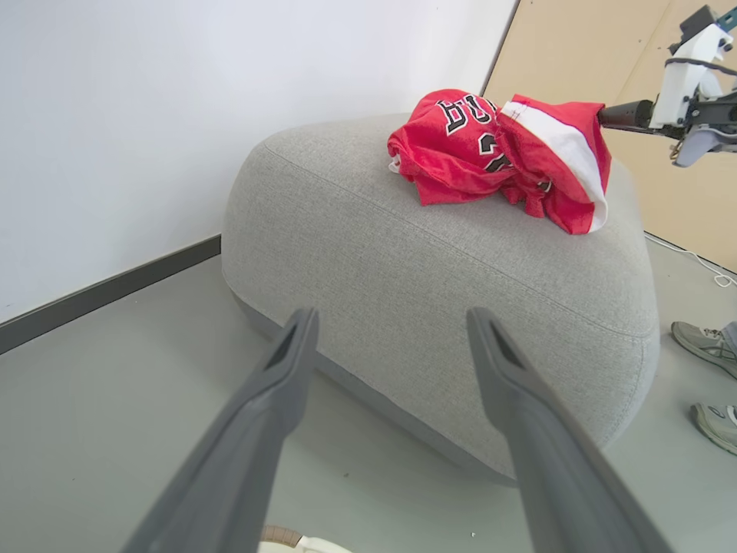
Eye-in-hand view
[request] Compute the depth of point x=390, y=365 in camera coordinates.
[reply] 42.8 cm
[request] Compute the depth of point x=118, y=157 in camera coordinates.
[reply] 51.6 cm
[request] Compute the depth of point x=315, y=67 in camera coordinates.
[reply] 73.2 cm
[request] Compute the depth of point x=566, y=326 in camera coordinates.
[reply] 32.9 cm
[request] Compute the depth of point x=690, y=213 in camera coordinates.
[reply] 146.4 cm
